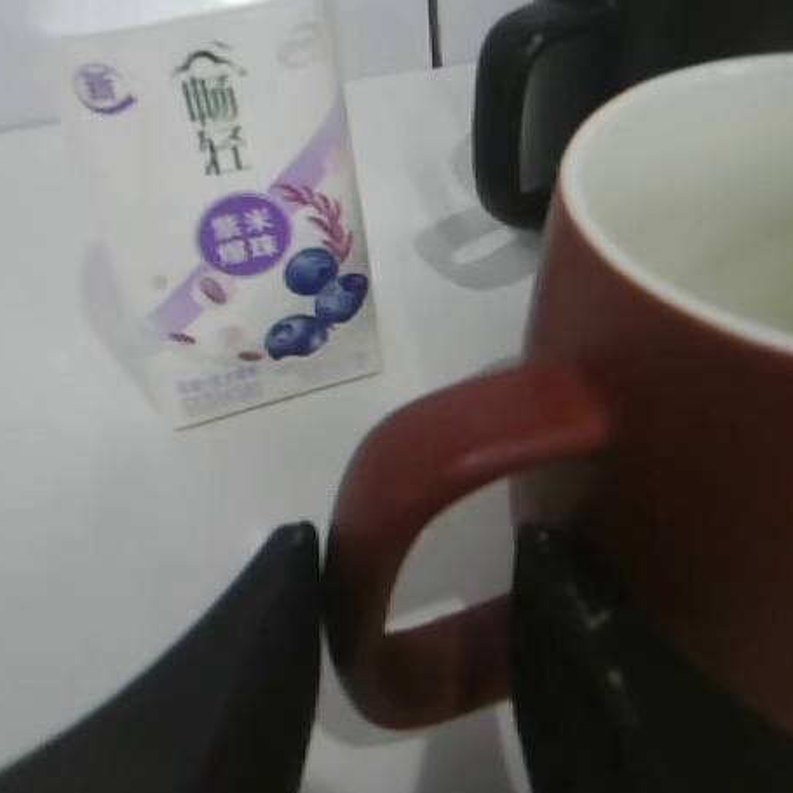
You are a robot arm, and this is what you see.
Prompt: Where's the red cup located at x=745, y=457 relative to you, gripper frame, all three ways?
(a) 3.5 centimeters to the right, 3.1 centimeters up, 2.0 centimeters back (b) 3.5 centimeters to the left, 3.1 centimeters up, 2.0 centimeters back (c) 3.5 centimeters to the right, 3.1 centimeters down, 2.0 centimeters back (d) 3.5 centimeters to the left, 3.1 centimeters down, 2.0 centimeters back
Response: a

